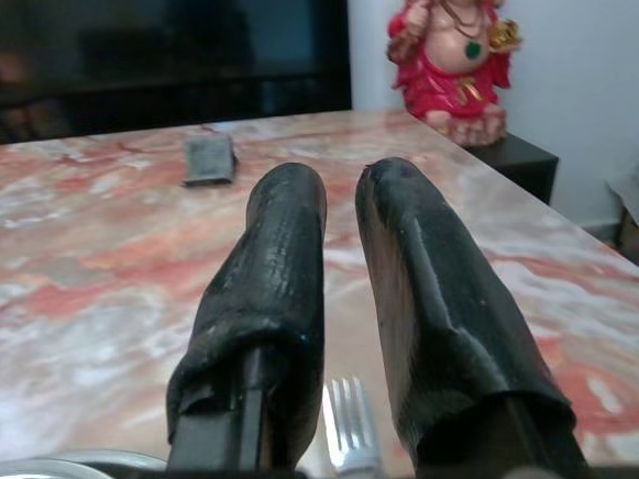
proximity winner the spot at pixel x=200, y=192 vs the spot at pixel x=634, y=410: the spot at pixel x=634, y=410
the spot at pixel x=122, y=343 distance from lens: 0.303 m
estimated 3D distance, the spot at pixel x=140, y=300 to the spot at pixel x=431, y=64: 0.949 m
